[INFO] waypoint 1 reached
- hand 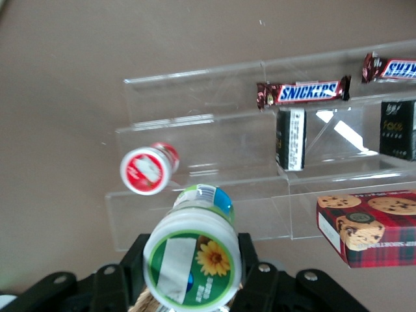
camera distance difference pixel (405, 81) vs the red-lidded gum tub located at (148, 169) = 10.3 centimetres
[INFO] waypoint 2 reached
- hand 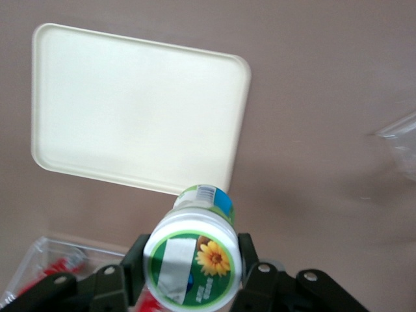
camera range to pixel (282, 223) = 49.6 centimetres
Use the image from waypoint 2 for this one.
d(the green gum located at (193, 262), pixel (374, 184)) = 46.2 centimetres
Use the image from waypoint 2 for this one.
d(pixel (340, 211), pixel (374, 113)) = 19.2 centimetres
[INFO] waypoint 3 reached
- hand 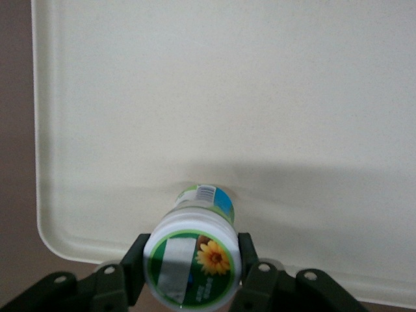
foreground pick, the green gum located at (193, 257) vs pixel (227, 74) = the green gum located at (193, 257)
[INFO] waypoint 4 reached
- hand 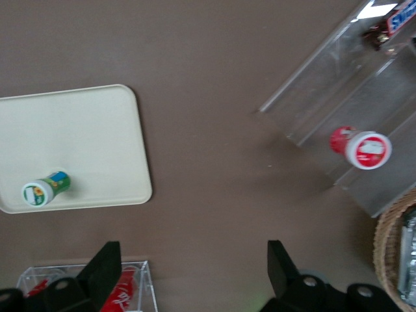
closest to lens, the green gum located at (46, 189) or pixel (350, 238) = the green gum located at (46, 189)
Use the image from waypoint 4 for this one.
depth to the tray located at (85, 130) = 54.4 centimetres
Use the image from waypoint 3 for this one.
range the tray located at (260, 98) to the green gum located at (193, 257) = 13.9 centimetres
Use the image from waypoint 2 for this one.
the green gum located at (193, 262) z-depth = 13.1 centimetres
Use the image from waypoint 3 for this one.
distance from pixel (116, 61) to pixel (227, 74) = 9.7 centimetres
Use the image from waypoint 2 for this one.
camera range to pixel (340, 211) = 48.3 centimetres
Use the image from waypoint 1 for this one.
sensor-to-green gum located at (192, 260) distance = 13.1 centimetres
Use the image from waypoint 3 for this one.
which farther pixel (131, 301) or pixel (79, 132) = pixel (79, 132)
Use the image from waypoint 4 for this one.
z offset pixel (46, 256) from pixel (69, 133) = 8.9 centimetres
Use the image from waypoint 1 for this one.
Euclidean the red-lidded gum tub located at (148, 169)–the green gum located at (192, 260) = 17.2 centimetres
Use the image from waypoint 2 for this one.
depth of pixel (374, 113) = 43.9 centimetres
